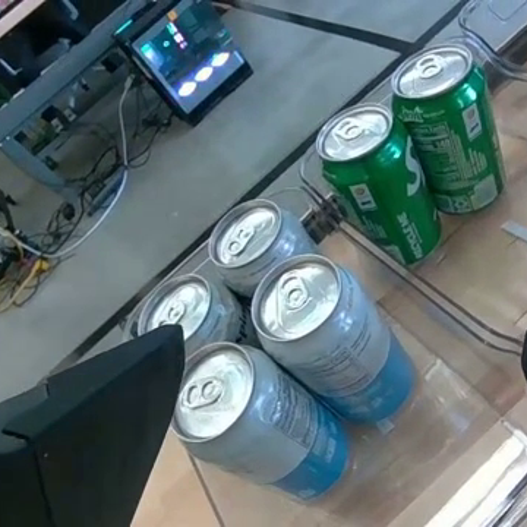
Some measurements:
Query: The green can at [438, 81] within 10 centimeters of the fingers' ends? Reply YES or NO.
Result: NO
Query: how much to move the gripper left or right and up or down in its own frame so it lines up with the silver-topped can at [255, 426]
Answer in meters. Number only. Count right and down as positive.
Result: -0.038, 0.102
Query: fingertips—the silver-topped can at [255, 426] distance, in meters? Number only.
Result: 0.149
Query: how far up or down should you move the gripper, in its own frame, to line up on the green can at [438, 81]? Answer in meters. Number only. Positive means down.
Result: -0.065
